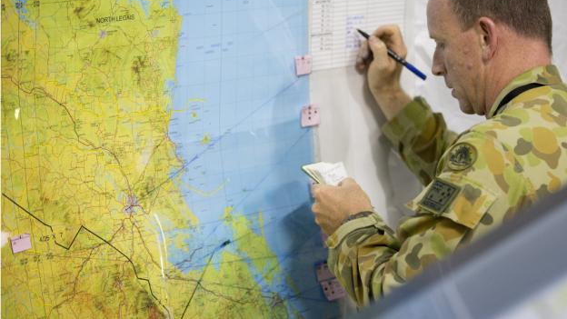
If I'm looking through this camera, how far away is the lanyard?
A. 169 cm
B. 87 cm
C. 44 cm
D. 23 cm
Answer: A. 169 cm
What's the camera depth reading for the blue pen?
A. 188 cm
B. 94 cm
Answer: A. 188 cm
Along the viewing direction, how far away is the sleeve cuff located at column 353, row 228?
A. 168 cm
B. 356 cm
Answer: A. 168 cm
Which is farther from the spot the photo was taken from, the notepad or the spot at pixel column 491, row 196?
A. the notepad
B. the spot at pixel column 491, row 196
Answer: A. the notepad
